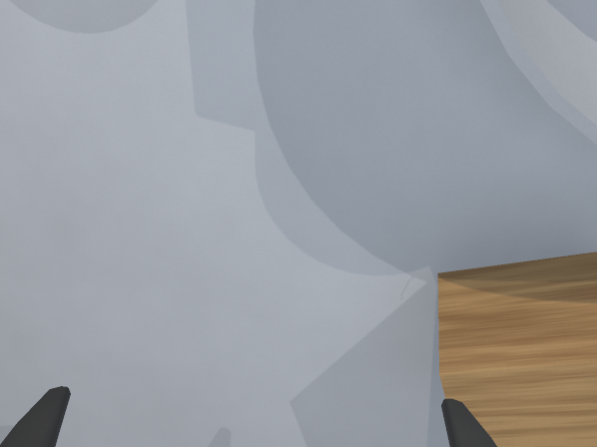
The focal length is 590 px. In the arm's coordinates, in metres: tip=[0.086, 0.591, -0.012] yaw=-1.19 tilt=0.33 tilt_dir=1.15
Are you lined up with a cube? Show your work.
Cube: pixel (523, 349)
Going straight down, the gripper lands at: (321, 215)
Error right in the picture ≈ 0.064 m
Error up in the picture ≈ -0.007 m
Picture right, in the arm's axes = (cos(yaw), sin(yaw)) = (cos(-1.19), sin(-1.19)) = (0.372, -0.928)
Picture up, in the arm's axes = (-sin(yaw), cos(yaw)) = (0.928, 0.372)
Move = error right × picture right + error up × picture up = 0.064 × (0.372, -0.928) + (-0.007) × (0.928, 0.372) = (0.017, -0.062) m
Target = tip + move = (0.086, 0.591) + (0.017, -0.062) = (0.103, 0.529) m
Length of the move = √(0.017² + (-0.062)²) = 0.064 m
Lined up (within 0.02 m)? 0.064 ≥ 0.02, so no
